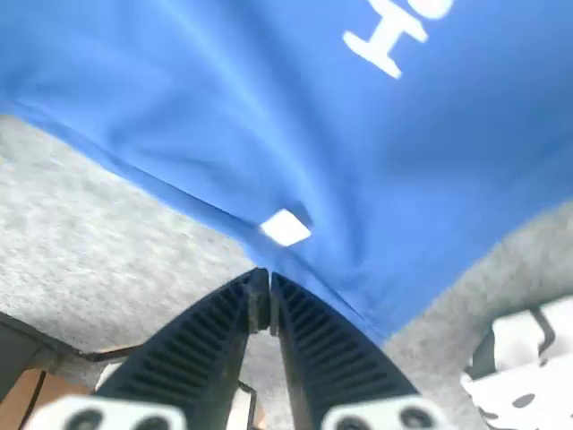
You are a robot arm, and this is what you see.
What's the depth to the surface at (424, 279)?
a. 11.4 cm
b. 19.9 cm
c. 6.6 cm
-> b
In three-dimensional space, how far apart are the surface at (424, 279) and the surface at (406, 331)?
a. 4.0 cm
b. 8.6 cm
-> a
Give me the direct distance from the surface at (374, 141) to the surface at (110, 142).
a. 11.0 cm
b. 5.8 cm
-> a
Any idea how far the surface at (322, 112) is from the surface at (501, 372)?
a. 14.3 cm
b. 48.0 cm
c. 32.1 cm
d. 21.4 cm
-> a
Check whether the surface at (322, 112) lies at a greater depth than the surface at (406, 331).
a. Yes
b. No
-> b
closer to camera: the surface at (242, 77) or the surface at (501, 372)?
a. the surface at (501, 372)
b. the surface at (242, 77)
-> b
